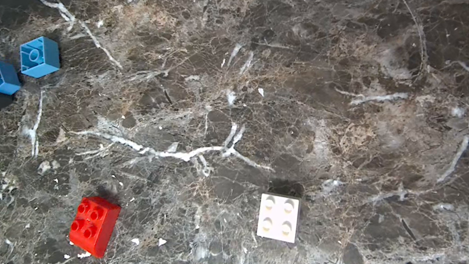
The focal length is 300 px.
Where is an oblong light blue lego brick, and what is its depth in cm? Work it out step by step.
Pixel: (38, 52)
Endpoints: (38, 37), (41, 76)
Size in the image = √((41 − 38)² + (76 − 37)²) = 39 px
Actual size ≈ 4.2 cm
Depth = focal length × actual size / size in the image = 300 × 4.2 / 39 = 32.3 cm
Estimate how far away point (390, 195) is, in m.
0.25
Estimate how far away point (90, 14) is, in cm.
35.6
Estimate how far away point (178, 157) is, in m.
0.30
